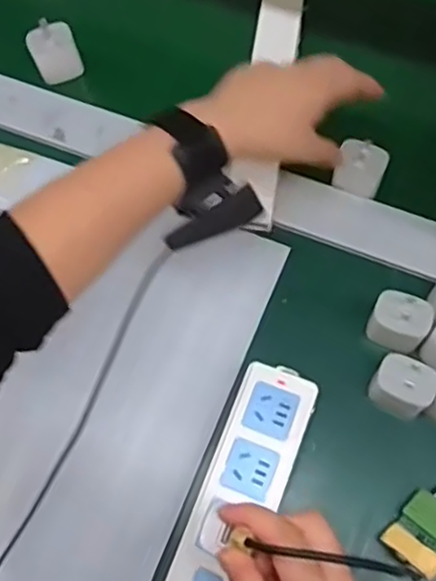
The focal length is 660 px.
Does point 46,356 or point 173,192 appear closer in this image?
point 173,192

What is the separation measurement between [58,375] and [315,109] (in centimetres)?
27.7

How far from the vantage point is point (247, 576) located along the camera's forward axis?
369mm

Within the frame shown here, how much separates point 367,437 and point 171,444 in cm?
14.6

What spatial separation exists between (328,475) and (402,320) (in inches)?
4.95

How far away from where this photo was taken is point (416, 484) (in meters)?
0.473

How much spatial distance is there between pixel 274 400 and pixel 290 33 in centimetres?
34.1

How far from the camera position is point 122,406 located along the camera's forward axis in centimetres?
50.6

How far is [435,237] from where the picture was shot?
0.538m

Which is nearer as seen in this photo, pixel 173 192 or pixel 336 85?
pixel 173 192

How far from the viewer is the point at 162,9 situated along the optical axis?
1.248 m

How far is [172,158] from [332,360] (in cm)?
20.4

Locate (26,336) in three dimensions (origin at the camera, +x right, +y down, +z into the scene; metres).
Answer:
(-0.113, 0.026, 0.394)

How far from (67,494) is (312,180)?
321 mm

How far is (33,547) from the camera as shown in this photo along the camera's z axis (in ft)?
1.560

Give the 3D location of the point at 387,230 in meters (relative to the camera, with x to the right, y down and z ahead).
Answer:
(0.145, -0.053, 0.555)

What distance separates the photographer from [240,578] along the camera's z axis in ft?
1.211

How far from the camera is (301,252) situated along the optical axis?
533 millimetres

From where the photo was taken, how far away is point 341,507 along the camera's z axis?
47.5cm

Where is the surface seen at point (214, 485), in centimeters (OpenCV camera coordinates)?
(-0.2, 13.1, 45.7)
